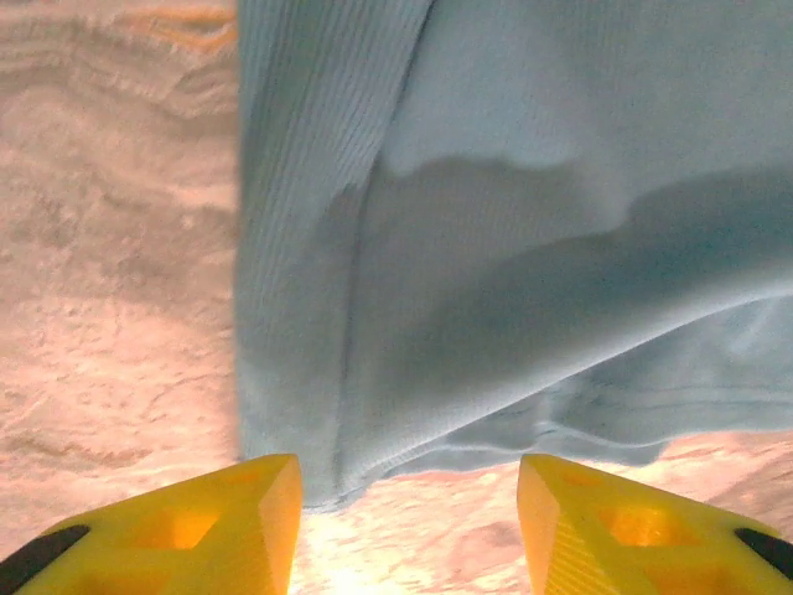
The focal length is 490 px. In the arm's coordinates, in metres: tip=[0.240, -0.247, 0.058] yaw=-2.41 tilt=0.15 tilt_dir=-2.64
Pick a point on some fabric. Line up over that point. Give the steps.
Fabric: at (516, 247)
Where the gripper would land: (387, 362)
Offset right in the image ≈ 0.033 m
Offset up in the image ≈ 0.029 m
Image right, in the arm's axes = (cos(yaw), sin(yaw)) = (cos(-2.41), sin(-2.41)) = (-0.744, -0.668)
Image up, in the arm's axes = (-sin(yaw), cos(yaw)) = (0.668, -0.744)
Move = offset right * image right + offset up * image up = 0.033 * (-0.744, -0.668) + 0.029 * (0.668, -0.744) = (-0.005, -0.044) m
Target = tip + move = (0.240, -0.247) + (-0.005, -0.044) = (0.235, -0.291) m
Length of the move = sqrt((-0.005)^2 + (-0.044)^2) = 0.044 m
Lined up before the move (within 0.02 m)? 0.044 >= 0.02, so no
